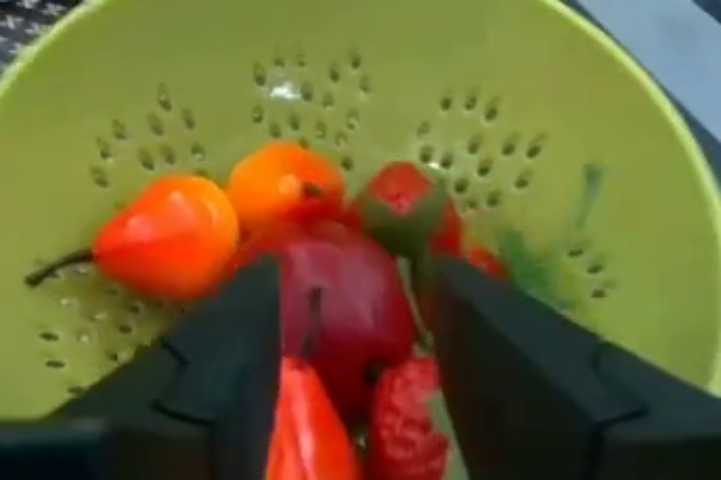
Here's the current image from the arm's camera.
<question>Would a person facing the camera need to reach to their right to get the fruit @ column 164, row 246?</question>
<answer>Yes.</answer>
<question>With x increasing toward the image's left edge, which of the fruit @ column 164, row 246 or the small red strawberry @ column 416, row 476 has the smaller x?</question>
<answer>The small red strawberry.</answer>
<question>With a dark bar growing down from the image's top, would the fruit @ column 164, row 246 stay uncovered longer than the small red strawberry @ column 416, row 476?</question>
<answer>No.</answer>
